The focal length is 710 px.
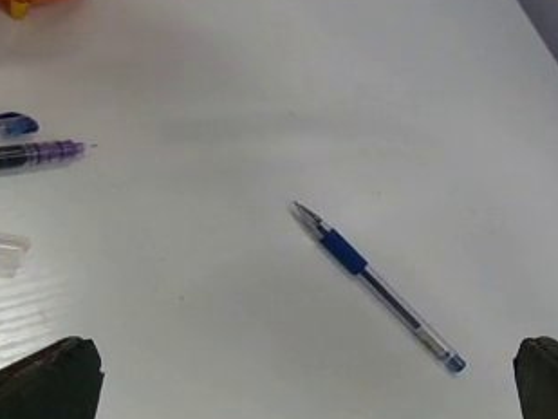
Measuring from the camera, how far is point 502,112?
2.016ft

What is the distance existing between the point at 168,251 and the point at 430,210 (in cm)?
20.8

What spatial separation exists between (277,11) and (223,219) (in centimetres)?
19.2

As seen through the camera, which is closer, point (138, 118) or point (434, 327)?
point (138, 118)

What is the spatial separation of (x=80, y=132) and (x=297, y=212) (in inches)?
4.84

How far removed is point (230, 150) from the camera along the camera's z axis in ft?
1.30

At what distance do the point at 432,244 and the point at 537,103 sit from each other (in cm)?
28.5

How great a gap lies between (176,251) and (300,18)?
0.779 ft

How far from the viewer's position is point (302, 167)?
0.42m

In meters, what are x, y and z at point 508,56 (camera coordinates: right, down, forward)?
(0.223, -0.148, 0.685)

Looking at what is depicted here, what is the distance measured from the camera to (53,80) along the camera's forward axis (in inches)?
13.99

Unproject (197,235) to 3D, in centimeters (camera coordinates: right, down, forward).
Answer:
(-3.9, 1.3, 35.3)

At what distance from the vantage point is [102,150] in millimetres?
348

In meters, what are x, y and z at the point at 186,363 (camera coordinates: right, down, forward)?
(-0.040, 0.068, 0.310)

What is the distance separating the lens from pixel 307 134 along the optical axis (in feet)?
1.46

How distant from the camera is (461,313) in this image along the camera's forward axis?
435mm

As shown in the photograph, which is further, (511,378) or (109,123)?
(511,378)

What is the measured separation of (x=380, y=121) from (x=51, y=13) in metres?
0.22

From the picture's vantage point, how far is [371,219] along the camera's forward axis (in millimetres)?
434

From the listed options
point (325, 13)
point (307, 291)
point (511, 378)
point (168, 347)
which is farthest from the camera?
point (325, 13)

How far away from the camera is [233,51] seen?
446 mm

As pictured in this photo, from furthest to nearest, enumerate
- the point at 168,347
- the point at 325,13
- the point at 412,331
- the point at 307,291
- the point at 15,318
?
the point at 325,13, the point at 412,331, the point at 307,291, the point at 168,347, the point at 15,318
